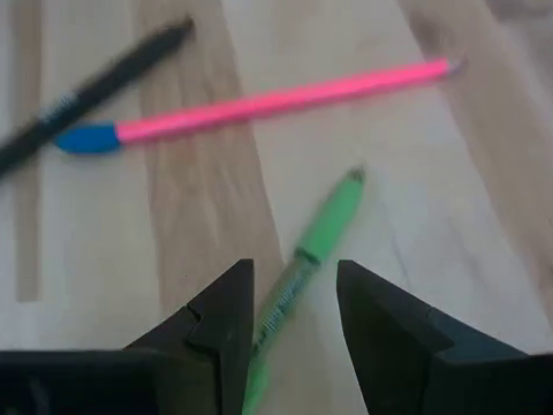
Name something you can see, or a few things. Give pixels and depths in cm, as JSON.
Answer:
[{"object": "green pen", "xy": [309, 259], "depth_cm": 13.5}]

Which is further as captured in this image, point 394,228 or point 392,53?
point 392,53

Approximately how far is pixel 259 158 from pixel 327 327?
0.236 feet

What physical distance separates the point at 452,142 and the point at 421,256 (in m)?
0.05

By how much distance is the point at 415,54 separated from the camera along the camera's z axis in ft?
0.59

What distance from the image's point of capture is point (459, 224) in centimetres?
14.8

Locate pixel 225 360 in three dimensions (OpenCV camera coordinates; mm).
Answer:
(-9, 27, 65)

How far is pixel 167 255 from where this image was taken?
14.0 centimetres

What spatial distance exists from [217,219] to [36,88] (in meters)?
0.11

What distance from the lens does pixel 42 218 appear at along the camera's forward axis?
14.4cm

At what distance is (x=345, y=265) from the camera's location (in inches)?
4.06

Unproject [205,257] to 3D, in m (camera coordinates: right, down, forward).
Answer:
(-0.027, 0.019, 0.140)

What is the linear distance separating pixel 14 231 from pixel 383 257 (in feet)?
0.47

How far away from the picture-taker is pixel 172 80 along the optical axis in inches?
6.73

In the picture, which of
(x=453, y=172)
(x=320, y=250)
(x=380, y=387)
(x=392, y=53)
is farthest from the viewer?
(x=392, y=53)

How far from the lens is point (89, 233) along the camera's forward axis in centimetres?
14.2

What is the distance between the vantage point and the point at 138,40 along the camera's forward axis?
0.18 meters

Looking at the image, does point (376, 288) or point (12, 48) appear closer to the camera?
point (376, 288)
